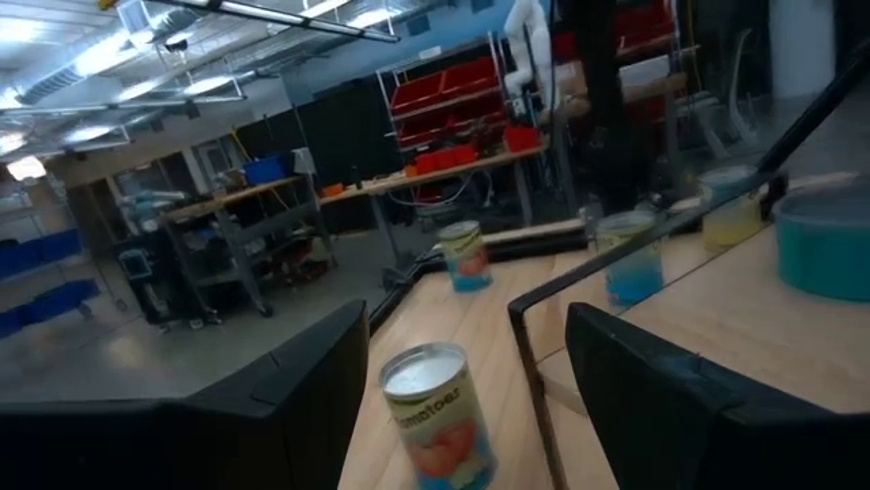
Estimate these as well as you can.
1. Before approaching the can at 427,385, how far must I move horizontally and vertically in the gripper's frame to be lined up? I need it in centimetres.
You'd move 1.8 centimetres to the left and 13.7 centimetres down.
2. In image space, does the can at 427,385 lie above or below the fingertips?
In the shot, the can at 427,385 is below the fingertips.
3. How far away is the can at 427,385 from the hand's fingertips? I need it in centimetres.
The gap is 20.9 centimetres.
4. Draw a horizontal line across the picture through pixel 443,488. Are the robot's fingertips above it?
Yes.
